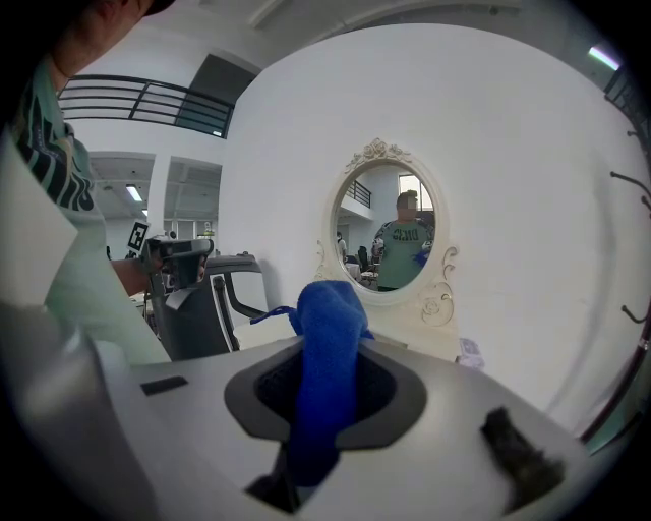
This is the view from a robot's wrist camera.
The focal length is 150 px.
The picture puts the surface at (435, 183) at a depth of 46.1 centimeters.
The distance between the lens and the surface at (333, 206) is 73.3 centimeters.
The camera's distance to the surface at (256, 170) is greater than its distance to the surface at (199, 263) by 95.8 centimeters.
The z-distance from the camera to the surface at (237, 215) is 153.6 centimeters.
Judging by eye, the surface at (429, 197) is 50.3 centimeters from the camera.
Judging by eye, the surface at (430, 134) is 43.6 centimeters from the camera.
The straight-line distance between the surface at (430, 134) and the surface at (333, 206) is 53.4 centimeters.
